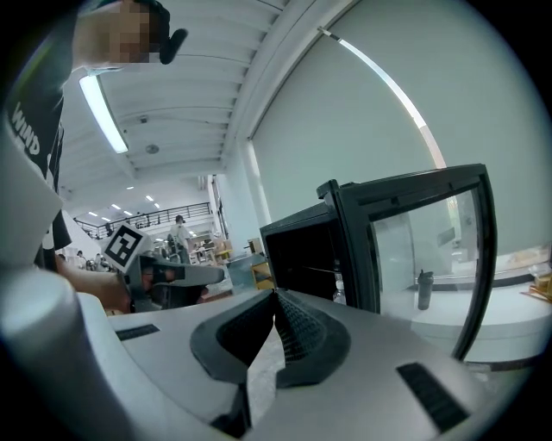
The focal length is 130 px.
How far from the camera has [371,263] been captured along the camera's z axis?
11.7 centimetres

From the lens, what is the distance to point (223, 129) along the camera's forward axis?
6.694 feet

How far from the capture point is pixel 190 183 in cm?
439.9

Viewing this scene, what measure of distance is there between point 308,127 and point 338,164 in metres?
0.50

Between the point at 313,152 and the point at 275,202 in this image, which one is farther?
the point at 275,202

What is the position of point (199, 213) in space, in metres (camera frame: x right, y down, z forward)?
(-2.853, -0.291, 4.452)

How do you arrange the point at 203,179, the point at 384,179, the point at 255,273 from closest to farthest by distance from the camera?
the point at 384,179
the point at 255,273
the point at 203,179

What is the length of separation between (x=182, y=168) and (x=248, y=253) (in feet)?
8.01

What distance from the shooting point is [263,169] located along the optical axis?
188.7 cm

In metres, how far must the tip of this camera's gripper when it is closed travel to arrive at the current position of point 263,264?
1.57

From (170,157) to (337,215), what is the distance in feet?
10.98

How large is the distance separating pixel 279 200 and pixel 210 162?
2257 millimetres

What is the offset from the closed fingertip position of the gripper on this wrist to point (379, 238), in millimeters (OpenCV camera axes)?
(137, -31, 32)

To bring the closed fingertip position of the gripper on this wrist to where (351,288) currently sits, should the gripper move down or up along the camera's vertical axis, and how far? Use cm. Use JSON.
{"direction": "down", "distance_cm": 2.3}

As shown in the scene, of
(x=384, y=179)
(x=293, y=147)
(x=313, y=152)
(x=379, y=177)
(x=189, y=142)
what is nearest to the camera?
(x=384, y=179)

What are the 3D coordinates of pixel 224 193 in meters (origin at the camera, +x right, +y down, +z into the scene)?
(-1.349, -0.723, 3.242)

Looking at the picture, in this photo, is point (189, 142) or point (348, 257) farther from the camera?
point (189, 142)

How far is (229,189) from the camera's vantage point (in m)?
2.79

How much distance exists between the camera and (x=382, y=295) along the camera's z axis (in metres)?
0.13

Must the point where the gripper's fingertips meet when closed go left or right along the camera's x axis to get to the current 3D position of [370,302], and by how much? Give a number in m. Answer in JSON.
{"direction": "right", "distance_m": 0.113}

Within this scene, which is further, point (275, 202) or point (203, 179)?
point (203, 179)

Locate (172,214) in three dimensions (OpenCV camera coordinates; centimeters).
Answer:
(-414.8, -27.9, 443.8)

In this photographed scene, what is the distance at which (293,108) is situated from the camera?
1.14m

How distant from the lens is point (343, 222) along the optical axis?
124 millimetres

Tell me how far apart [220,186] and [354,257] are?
3.92 m

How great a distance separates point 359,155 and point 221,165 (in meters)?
2.99

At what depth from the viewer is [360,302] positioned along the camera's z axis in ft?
0.38
